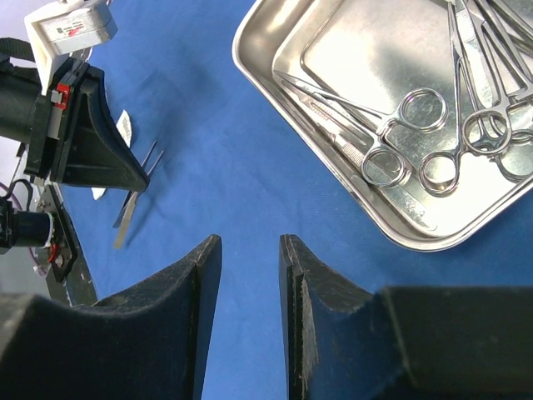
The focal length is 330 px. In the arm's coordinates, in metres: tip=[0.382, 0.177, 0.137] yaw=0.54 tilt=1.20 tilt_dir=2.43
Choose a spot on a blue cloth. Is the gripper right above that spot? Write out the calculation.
Blue cloth: pixel (237, 177)
Where the gripper would land: (349, 252)
Error right in the image ~ -0.109 m
Error up in the image ~ 0.076 m
Image right, in the arm's axes = (cos(yaw), sin(yaw)) = (cos(0.54), sin(0.54)) = (0.858, 0.514)
Image up, in the arm's axes = (-sin(yaw), cos(yaw)) = (-0.514, 0.858)
Move = error right * image right + error up * image up = -0.109 * (0.858, 0.514) + 0.076 * (-0.514, 0.858) = (-0.133, 0.009) m
New position = tip + move = (0.382, 0.177) + (-0.133, 0.009) = (0.249, 0.186) m
Distance to move = sqrt((-0.133)**2 + 0.009**2) = 0.133 m
Lined up (within 0.02 m)? 0.133 >= 0.02, so no
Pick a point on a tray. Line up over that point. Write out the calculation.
Tray: pixel (369, 50)
Where the gripper would land: (349, 252)
Error right in the image ~ 0.026 m
Error up in the image ~ 0.151 m
Image right, in the arm's axes = (cos(yaw), sin(yaw)) = (cos(0.54), sin(0.54)) = (0.858, 0.514)
Image up, in the arm's axes = (-sin(yaw), cos(yaw)) = (-0.514, 0.858)
Move = error right * image right + error up * image up = 0.026 * (0.858, 0.514) + 0.151 * (-0.514, 0.858) = (-0.055, 0.143) m
New position = tip + move = (0.382, 0.177) + (-0.055, 0.143) = (0.327, 0.320) m
Distance to move = sqrt((-0.055)**2 + 0.143**2) = 0.153 m
Lined up already (within 0.02 m)? 0.153 >= 0.02, so no
